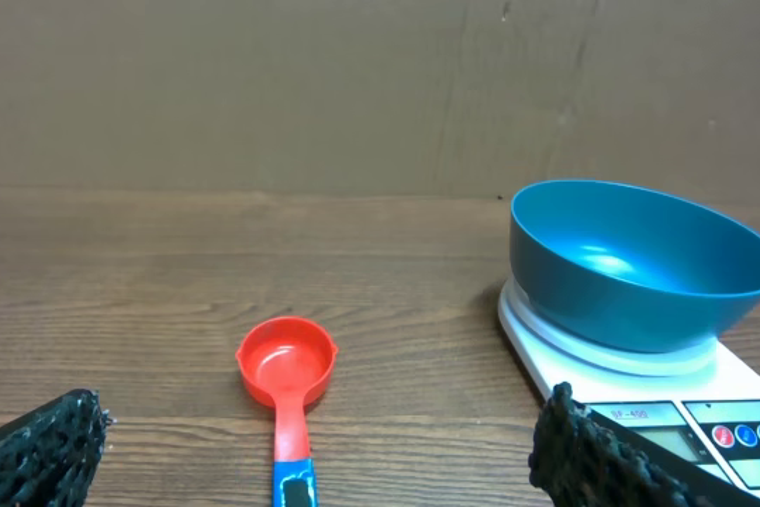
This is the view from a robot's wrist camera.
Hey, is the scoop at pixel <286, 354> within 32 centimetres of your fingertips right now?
Yes.
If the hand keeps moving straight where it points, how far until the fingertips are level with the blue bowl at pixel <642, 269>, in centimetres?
26.8 centimetres.
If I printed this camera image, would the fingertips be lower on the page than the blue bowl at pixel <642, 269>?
Yes.
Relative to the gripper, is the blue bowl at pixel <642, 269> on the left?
No.
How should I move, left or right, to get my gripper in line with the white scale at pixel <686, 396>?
Right.
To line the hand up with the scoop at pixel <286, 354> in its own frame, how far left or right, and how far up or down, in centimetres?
Left 2.9 centimetres, down 13.8 centimetres.
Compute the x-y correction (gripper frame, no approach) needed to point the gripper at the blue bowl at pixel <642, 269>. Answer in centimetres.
Right 26.7 centimetres, down 10.8 centimetres.
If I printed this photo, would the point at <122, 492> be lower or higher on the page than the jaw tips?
Lower.
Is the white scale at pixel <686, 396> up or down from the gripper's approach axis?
Down.
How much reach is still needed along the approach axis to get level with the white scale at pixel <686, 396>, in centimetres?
15.5 centimetres.
